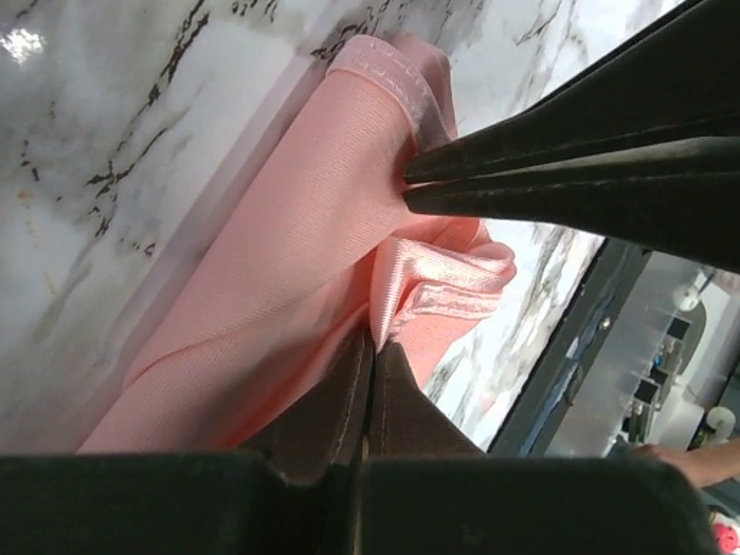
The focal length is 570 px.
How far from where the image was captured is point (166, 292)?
0.344 ft

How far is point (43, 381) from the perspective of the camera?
0.093 metres

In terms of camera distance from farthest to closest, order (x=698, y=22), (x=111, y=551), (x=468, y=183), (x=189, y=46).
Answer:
(x=468, y=183) → (x=189, y=46) → (x=698, y=22) → (x=111, y=551)

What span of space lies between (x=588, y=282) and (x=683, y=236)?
0.958ft

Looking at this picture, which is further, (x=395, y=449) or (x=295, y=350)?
(x=295, y=350)

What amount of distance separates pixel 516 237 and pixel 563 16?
0.083 metres

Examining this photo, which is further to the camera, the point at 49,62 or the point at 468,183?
the point at 468,183

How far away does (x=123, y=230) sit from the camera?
0.308ft

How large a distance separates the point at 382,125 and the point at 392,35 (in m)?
0.025

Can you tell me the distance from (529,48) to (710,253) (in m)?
0.121

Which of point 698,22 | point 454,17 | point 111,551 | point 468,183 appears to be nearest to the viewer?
point 111,551

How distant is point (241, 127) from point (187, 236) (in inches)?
0.87

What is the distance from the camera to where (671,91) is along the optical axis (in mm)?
73

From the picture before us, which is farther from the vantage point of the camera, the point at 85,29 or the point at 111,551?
the point at 85,29

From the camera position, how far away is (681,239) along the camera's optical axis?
0.258 feet

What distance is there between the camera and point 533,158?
0.095m

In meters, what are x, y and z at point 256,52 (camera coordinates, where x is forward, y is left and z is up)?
(0.100, 0.020, 0.040)

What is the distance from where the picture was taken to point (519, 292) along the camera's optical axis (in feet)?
0.835

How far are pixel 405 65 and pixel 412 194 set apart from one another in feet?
0.088

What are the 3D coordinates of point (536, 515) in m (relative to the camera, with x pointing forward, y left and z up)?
(0.030, -0.009, -0.013)

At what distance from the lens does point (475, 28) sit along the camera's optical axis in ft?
0.488

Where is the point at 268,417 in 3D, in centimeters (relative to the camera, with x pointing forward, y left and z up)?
(13.2, 2.3, -3.3)

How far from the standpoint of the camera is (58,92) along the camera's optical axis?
0.079 m
